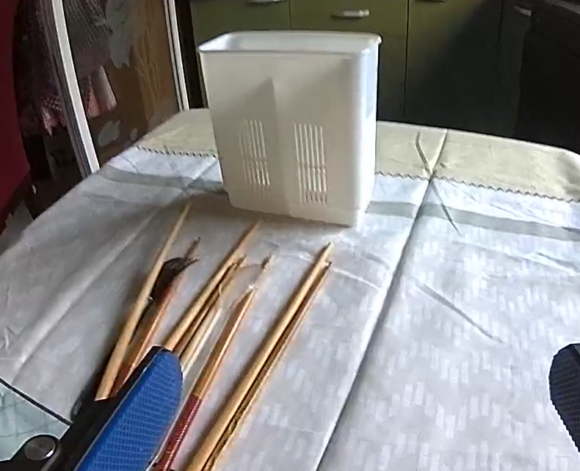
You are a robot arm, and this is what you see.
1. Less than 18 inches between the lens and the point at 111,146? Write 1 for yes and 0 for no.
0
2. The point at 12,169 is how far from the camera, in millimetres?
1175 millimetres
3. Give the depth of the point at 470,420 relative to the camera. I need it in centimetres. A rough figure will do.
24 centimetres
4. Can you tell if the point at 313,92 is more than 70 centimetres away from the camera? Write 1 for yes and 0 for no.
0
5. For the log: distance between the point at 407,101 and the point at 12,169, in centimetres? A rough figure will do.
155 centimetres
